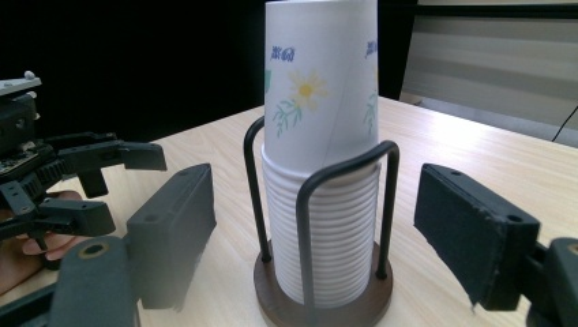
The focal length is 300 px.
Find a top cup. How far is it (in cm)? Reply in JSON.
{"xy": [319, 32], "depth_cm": 12.6}
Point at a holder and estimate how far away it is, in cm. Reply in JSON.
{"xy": [361, 312], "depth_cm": 19.8}
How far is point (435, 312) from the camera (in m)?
0.204
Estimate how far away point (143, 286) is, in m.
0.069
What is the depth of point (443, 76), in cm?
150.8
